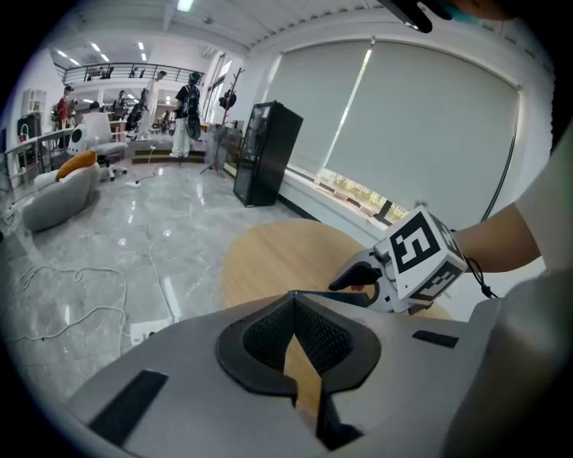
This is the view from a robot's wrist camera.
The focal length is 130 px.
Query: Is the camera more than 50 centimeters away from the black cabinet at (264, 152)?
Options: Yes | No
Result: Yes
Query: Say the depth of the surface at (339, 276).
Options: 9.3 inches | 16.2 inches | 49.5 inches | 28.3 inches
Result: 9.3 inches
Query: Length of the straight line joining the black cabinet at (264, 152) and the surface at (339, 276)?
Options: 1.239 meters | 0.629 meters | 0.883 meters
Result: 1.239 meters
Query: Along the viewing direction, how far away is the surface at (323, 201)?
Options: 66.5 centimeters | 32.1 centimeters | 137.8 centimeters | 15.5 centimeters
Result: 137.8 centimeters
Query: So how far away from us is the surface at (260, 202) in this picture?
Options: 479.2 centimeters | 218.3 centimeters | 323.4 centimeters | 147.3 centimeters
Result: 147.3 centimeters
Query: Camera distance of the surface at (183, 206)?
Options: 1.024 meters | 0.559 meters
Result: 1.024 meters
